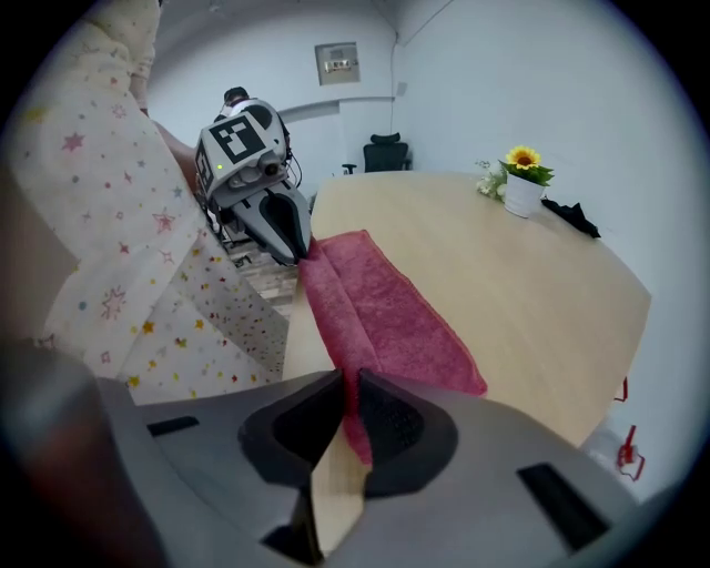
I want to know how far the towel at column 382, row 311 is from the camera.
It's about 15.2 cm away.
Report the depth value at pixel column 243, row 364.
About 14.7 cm from the camera.
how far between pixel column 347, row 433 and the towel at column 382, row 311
roughly 10.7 cm
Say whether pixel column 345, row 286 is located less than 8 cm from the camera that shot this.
No
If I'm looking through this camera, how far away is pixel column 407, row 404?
It's roughly 6.1 cm from the lens.
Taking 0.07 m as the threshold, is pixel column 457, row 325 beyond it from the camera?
Yes
